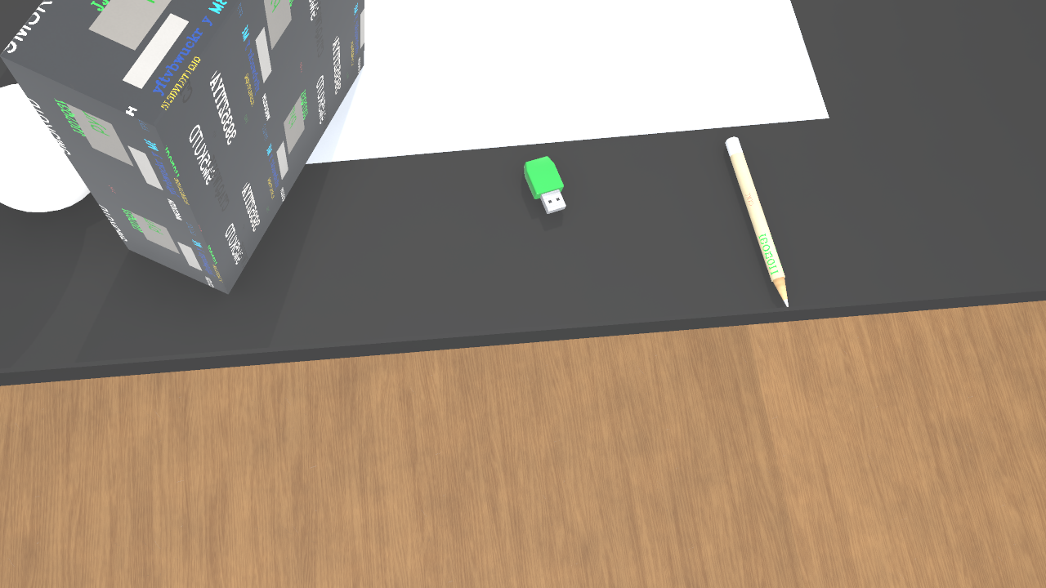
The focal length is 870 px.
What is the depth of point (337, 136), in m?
0.525
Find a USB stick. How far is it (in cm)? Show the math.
Pixel: (545, 183)
Edge pixels: (534, 159), (557, 211)
Apparent size = √((557 - 534)² + (211 - 159)²) = 57 px
Real size ≈ 3.5 cm
Depth = focal length · real size / apparent size = 870 · 3.5 / 57 = 53.4 cm
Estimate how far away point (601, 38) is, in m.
0.582
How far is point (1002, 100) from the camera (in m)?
0.626
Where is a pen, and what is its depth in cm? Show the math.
Pixel: (757, 216)
Edge pixels: (731, 137), (787, 306)
Apparent size = √((787 - 731)² + (306 - 137)²) = 178 px
Real size ≈ 11.6 cm
Depth = focal length · real size / apparent size = 870 · 11.6 / 178 = 56.7 cm
